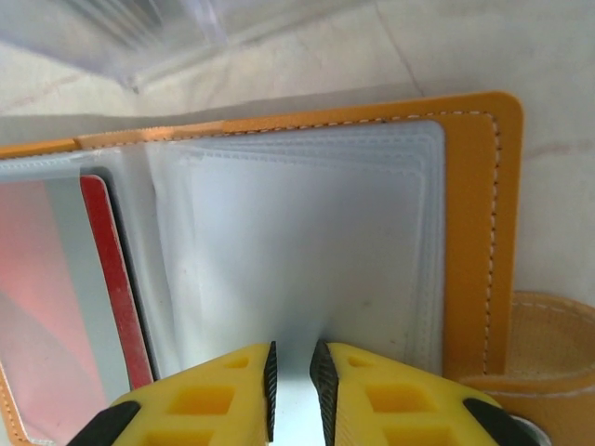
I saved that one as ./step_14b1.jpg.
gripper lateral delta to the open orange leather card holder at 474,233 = Right 3.5 cm
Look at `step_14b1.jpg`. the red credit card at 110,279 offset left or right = Left 5.1 cm
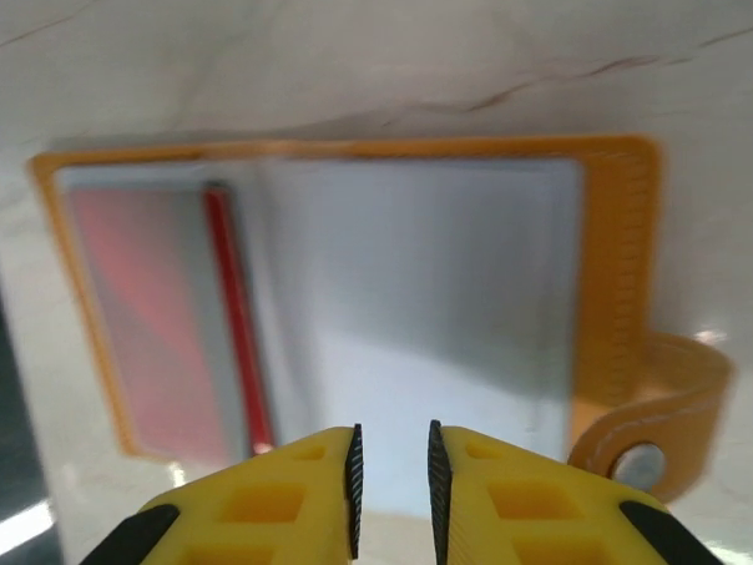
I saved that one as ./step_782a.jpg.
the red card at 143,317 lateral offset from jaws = Left 7.1 cm
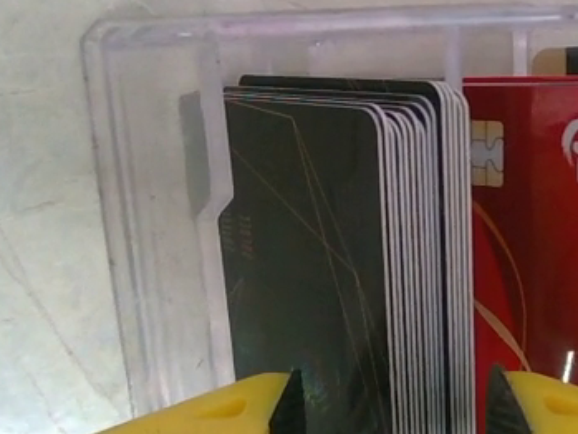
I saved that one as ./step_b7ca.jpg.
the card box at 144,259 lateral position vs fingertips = Left 5.0 cm
